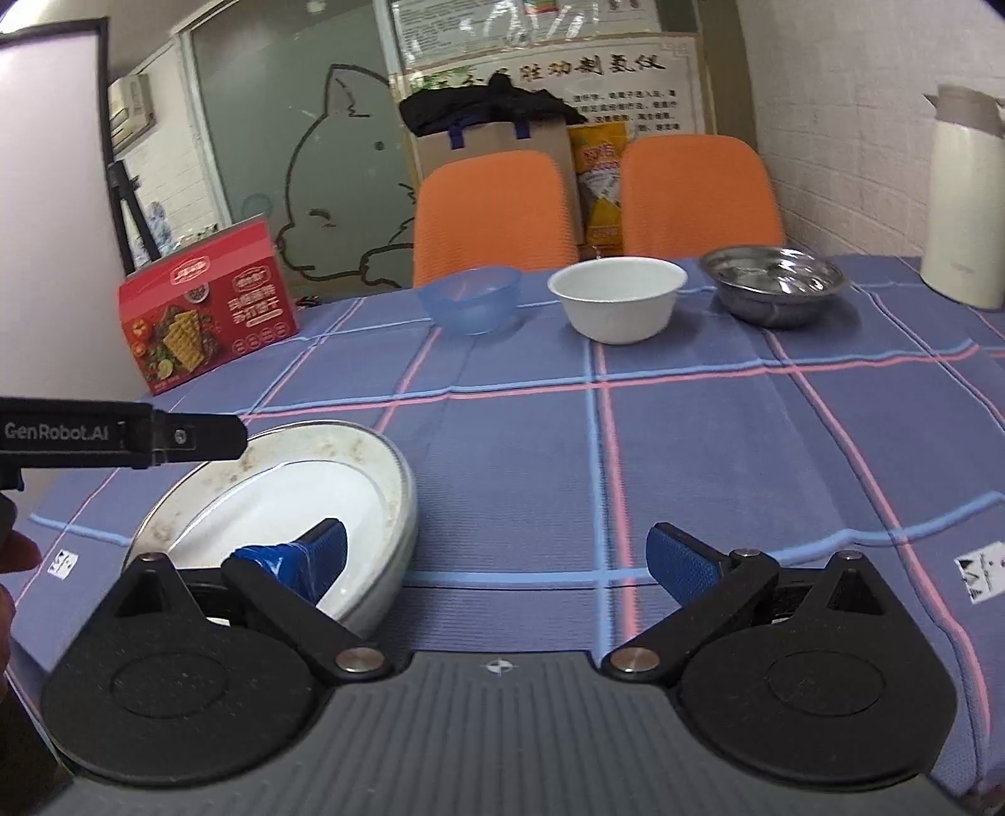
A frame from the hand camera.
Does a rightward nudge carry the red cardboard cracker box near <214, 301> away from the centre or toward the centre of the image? toward the centre
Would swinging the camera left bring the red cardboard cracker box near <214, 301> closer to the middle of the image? yes
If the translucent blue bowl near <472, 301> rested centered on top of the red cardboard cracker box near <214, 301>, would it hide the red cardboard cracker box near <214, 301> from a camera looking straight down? no
